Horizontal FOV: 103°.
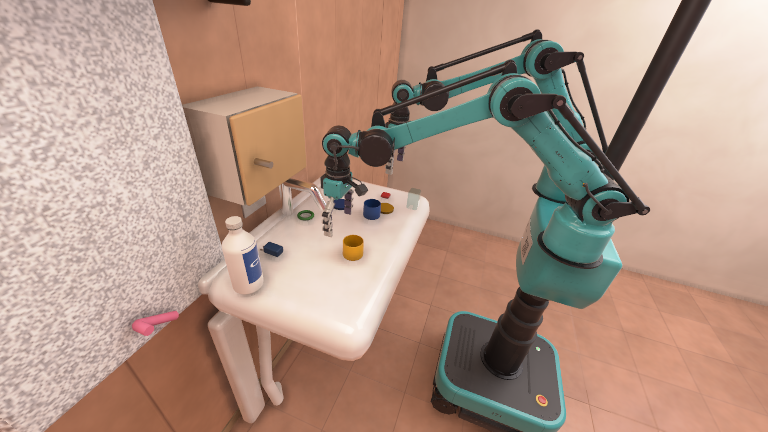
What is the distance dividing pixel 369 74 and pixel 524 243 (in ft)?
4.361

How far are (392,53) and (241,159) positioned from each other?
66.78 inches

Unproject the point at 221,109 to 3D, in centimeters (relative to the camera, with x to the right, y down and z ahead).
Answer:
(-40.7, -26.7, 76.7)

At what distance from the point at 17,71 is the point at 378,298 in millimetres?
804

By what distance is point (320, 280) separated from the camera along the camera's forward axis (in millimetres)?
893

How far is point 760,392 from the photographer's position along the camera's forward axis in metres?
1.689

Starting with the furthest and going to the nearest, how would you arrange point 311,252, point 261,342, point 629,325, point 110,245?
point 629,325
point 261,342
point 311,252
point 110,245

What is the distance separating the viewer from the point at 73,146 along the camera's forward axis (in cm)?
52.2

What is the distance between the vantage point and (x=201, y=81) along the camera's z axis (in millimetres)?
809

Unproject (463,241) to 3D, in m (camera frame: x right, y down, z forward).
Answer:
(0.682, 0.219, 2.627)

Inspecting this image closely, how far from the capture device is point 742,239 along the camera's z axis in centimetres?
209.3

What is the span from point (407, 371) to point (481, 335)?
43.8 cm

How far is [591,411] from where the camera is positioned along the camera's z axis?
1536mm

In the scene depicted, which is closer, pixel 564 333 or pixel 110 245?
pixel 110 245

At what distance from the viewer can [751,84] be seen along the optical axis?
5.592ft

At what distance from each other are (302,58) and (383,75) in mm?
977

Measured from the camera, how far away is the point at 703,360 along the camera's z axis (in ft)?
6.005

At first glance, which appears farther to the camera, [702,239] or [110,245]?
[702,239]

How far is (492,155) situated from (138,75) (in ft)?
7.329

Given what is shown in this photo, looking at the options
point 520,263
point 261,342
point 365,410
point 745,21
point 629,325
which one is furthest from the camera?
point 629,325

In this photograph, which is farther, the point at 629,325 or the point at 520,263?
the point at 629,325

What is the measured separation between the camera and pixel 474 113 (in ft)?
2.347

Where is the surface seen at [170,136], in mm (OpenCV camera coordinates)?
(-473, -176, 679)
